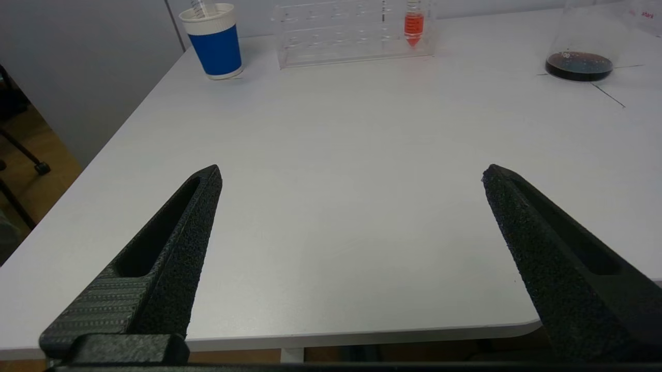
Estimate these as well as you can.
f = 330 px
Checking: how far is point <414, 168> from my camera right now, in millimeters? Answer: 319
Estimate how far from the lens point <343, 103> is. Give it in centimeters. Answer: 42.7
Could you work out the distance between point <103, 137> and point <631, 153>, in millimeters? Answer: 1064
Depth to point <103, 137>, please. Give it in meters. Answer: 0.890
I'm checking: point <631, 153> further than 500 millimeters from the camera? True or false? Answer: False.
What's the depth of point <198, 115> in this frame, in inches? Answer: 17.4
